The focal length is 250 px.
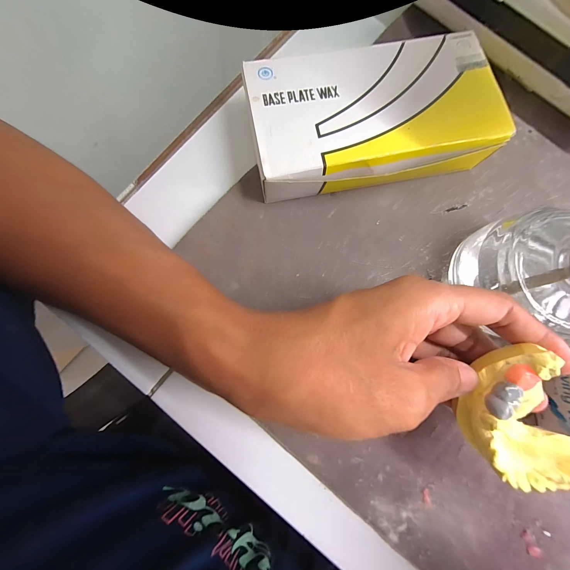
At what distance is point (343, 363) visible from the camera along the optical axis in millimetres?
91

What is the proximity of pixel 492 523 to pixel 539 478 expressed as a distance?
74 millimetres

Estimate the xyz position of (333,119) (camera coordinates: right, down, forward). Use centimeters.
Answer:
(2.9, -9.7, 14.8)

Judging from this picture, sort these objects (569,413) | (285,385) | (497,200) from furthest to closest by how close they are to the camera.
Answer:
(497,200) > (569,413) > (285,385)

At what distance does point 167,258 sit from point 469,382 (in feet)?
0.511

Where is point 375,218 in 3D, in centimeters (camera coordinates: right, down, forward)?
(6.2, -4.6, 17.3)

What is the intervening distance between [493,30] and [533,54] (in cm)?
2.9

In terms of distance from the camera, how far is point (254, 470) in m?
0.161

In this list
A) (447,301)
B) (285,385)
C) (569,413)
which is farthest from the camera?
(569,413)

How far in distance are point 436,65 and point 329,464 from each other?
0.255 metres

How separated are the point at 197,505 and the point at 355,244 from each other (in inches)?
9.06

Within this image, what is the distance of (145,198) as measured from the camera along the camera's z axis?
0.175m

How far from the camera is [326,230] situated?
0.561 ft

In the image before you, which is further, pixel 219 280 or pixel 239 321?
pixel 219 280

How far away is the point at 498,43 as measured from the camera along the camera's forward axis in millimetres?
168

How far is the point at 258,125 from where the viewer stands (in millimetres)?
145

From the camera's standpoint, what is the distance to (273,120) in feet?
0.480

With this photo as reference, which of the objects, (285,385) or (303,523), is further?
(303,523)

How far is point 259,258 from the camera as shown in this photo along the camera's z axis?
167 millimetres

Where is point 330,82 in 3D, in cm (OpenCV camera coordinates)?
(2.7, -12.2, 15.2)

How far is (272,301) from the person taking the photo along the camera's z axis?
164 mm

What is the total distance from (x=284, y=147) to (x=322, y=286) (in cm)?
8.7
